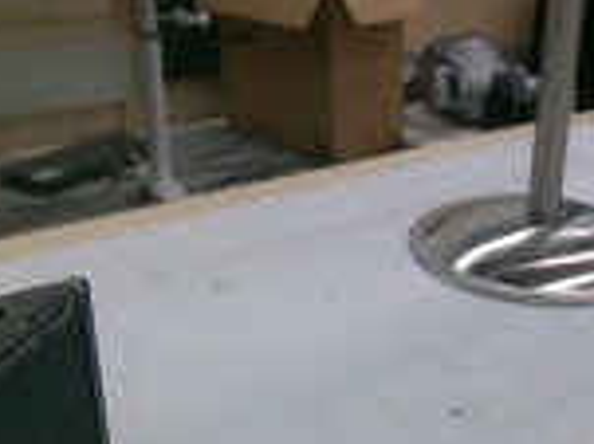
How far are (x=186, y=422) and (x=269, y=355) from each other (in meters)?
0.056

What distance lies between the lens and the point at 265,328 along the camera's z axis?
411mm

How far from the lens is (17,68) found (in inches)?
78.85

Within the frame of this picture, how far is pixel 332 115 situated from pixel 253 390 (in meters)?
2.076

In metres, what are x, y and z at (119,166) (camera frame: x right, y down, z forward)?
(-0.463, -0.144, 2.407)

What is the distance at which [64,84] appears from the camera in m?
2.070

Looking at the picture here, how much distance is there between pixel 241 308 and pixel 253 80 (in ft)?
7.415

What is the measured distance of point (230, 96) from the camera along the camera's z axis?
9.054ft

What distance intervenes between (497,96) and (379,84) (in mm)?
371

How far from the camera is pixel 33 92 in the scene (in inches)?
80.24

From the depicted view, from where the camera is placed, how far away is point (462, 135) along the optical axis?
100.91 inches

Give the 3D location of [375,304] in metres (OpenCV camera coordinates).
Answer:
(0.041, 0.042, 0.427)

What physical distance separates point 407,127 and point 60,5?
1.016 m

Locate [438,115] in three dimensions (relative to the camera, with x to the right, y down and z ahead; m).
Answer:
(0.451, -0.333, 2.674)

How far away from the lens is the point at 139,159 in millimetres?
2404

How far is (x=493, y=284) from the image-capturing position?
435mm

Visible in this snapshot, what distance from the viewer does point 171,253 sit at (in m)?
0.489
